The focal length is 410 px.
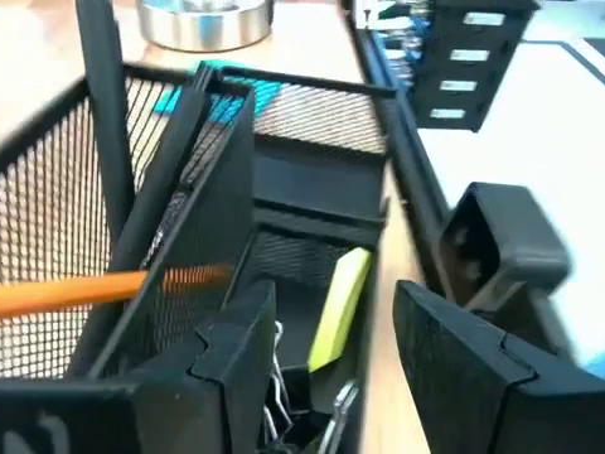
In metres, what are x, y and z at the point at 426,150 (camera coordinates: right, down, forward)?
(0.083, -0.051, 0.276)

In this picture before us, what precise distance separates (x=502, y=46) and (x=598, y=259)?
92.0 cm

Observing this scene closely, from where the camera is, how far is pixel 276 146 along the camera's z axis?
276mm

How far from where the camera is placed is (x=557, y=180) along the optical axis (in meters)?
1.38

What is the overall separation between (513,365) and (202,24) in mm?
365

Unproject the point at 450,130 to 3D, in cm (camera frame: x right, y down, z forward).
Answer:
(21.0, -13.7, 58.7)

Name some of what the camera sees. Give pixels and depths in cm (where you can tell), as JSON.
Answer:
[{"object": "orange pencil", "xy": [33, 299]}, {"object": "yellow block", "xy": [339, 303], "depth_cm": 17.8}, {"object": "organizer", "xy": [298, 164], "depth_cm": 26.6}, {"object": "black pen", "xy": [98, 114], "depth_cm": 12.5}]

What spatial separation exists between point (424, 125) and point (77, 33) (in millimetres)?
434

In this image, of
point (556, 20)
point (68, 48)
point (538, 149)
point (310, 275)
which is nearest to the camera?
point (310, 275)

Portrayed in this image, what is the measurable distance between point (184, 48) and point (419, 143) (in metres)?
0.22

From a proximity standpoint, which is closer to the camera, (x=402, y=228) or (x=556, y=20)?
(x=402, y=228)

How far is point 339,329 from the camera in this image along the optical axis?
0.17 m

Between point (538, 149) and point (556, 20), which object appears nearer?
point (538, 149)

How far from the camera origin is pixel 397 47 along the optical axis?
1.727 feet

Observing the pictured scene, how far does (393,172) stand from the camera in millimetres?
274

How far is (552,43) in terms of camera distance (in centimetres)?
211.8

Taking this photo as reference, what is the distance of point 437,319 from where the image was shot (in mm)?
83

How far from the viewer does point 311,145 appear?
0.28 m
